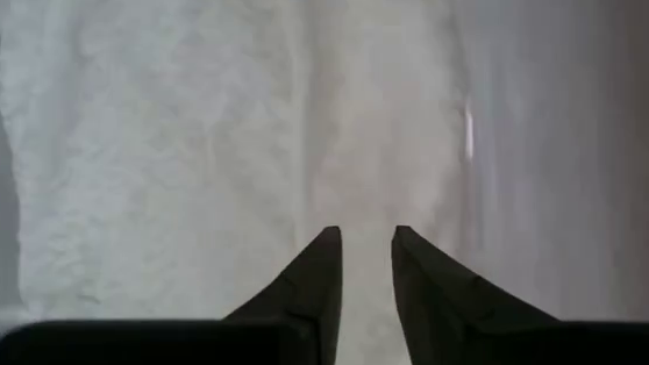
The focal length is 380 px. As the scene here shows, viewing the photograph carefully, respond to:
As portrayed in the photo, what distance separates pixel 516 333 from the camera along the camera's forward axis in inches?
1.97

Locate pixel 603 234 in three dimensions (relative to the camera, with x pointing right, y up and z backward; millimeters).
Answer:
(189, -35, -253)

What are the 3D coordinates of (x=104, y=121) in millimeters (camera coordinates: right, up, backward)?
(-184, 51, -314)

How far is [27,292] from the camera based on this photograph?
13.43 inches

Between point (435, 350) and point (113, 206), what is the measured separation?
316 millimetres

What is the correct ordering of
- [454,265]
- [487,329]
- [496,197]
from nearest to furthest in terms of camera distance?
[487,329], [454,265], [496,197]

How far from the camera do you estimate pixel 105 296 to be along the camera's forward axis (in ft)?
1.07

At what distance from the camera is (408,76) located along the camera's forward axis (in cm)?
26.9

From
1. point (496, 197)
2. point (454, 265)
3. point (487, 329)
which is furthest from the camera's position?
point (496, 197)

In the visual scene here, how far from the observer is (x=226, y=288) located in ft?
1.00

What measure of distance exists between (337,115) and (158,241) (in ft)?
0.59

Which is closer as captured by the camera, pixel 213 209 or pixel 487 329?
pixel 487 329

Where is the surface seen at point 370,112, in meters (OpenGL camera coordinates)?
(0.033, 0.051, -0.275)

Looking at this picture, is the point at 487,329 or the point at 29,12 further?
the point at 29,12

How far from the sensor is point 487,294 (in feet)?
0.22

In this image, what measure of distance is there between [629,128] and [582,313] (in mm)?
129

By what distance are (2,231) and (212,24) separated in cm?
26.9

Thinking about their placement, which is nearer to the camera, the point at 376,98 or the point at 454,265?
the point at 454,265

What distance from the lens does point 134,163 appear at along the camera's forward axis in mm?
312

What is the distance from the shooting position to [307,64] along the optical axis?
0.924 feet

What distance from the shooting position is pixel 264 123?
290 millimetres

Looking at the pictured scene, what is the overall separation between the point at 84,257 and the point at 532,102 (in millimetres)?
377

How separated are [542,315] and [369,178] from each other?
218mm
